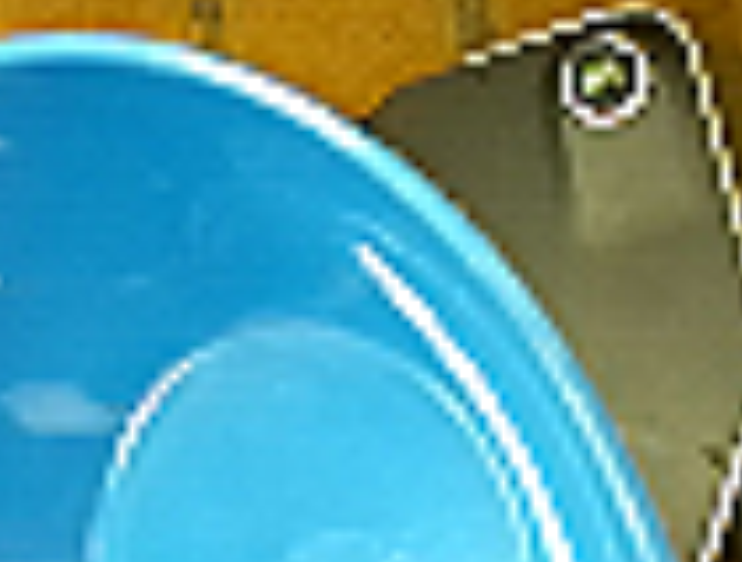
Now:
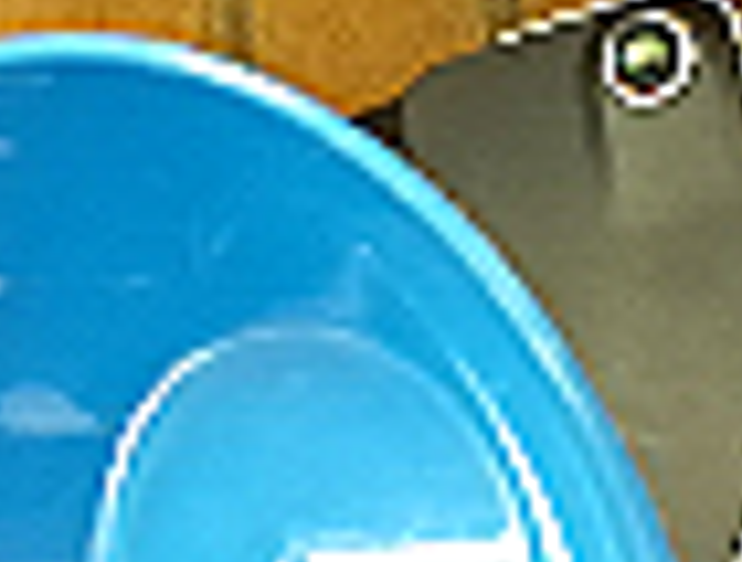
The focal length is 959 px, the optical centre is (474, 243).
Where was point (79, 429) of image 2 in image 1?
moved
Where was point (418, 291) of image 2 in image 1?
moved
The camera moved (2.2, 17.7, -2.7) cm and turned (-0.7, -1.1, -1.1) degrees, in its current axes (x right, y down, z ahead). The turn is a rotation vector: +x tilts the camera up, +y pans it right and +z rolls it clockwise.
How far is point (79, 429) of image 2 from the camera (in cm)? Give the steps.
In image 1: it moved, so can't triangulate
Depth by eye ≈ 19.5 cm
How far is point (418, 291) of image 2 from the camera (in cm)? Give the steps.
In image 1: it moved, so can't triangulate
Depth by eye ≈ 16.3 cm
